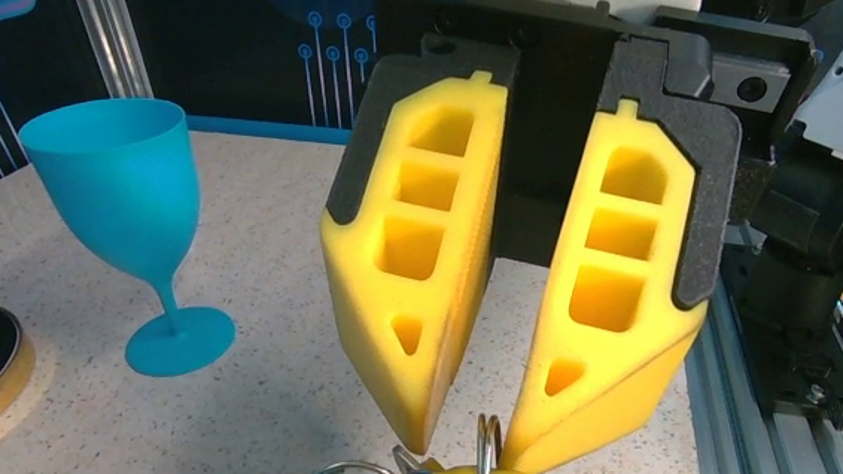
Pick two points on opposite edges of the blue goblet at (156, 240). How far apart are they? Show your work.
True size ≈ 18.3 cm
Opposite edges: (90, 102), (214, 359)
Apparent size = √((214 − 90)² + (359 − 102)²) = 285 px
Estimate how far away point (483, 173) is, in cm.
10.0
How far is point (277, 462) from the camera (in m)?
0.343
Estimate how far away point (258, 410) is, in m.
0.374
